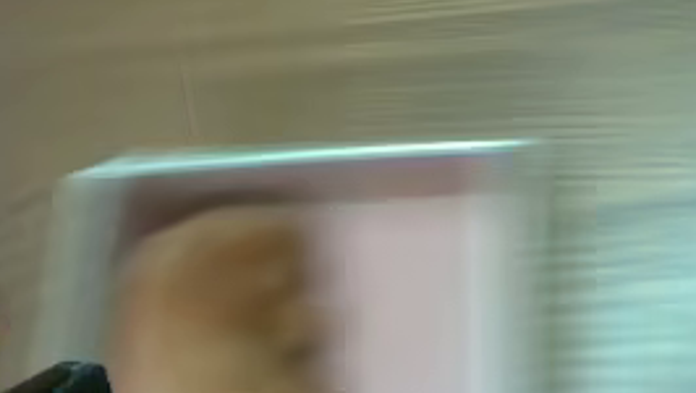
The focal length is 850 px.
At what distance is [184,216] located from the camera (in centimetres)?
40.3

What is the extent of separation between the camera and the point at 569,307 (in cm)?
39.2

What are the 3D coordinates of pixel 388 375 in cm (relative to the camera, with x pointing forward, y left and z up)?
(41.7, -2.1, -8.4)

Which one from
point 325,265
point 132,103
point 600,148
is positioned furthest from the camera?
point 132,103

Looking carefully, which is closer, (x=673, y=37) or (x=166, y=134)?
(x=673, y=37)

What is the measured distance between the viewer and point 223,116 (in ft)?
1.611

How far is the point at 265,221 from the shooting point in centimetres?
39.9

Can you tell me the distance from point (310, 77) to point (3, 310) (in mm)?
214

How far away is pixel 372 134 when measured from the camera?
17.77 inches

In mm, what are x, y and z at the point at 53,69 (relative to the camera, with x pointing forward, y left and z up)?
(548, 175, 78)

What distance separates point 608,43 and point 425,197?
0.396 ft

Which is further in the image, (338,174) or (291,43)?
(291,43)

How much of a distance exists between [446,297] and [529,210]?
5.7cm

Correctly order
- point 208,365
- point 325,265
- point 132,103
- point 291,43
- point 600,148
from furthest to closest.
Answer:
point 132,103
point 291,43
point 325,265
point 600,148
point 208,365

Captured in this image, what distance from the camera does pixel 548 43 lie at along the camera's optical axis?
0.423 m

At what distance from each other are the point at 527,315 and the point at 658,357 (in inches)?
2.45

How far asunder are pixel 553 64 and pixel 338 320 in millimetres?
166

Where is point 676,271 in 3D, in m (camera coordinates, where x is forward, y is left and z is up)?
(0.375, -0.150, -0.035)

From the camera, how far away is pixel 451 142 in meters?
0.428

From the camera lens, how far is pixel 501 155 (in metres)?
0.416

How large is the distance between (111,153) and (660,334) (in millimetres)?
320

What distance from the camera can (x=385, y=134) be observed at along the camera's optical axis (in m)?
0.448
